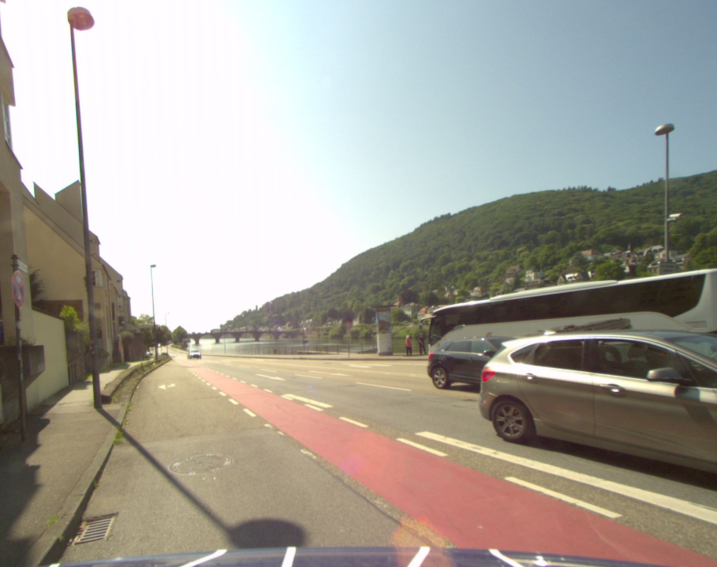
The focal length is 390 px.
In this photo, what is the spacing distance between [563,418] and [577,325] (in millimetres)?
14787

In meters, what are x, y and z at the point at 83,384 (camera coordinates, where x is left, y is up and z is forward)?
(12.90, -4.61, 16.23)

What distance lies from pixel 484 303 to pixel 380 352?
44.8ft

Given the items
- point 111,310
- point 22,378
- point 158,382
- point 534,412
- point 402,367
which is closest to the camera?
point 534,412

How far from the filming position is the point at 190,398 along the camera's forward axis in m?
11.7

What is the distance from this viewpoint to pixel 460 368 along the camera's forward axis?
11273 mm

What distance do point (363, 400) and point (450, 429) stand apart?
3983 mm

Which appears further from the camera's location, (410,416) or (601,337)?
(601,337)

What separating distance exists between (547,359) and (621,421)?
122cm

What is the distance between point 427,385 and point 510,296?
29.1ft

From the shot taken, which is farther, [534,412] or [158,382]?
[158,382]

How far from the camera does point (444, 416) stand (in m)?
8.44

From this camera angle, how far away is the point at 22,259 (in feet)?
31.1

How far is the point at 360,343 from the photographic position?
130ft

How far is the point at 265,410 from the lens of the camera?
9194 mm

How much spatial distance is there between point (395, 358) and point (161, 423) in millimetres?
24205

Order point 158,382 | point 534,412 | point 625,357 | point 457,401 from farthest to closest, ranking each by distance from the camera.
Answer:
point 158,382 > point 457,401 > point 534,412 > point 625,357

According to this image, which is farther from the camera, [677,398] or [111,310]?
[111,310]

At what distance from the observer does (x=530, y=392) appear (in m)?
5.61

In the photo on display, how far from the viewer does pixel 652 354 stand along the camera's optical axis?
4743mm

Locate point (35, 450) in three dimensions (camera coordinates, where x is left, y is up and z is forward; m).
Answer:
(5.25, -2.66, 5.33)

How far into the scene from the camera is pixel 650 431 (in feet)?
14.2

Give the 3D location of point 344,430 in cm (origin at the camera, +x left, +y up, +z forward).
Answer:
(26, -275, 716)
